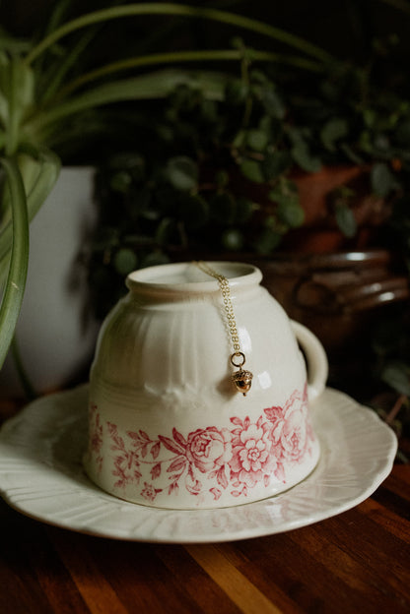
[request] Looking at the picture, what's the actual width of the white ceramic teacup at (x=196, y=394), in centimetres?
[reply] Approx. 8.9 centimetres
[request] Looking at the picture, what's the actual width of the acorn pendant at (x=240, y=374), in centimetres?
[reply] Approx. 0.7 centimetres
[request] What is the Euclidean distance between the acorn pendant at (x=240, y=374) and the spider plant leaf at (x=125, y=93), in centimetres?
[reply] Approx. 18.6 centimetres
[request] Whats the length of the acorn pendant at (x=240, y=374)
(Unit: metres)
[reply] Approx. 0.016 metres
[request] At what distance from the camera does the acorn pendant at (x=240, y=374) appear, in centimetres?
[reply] Approx. 31.4 centimetres
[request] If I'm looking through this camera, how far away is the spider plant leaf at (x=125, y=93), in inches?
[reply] Approx. 17.2 inches
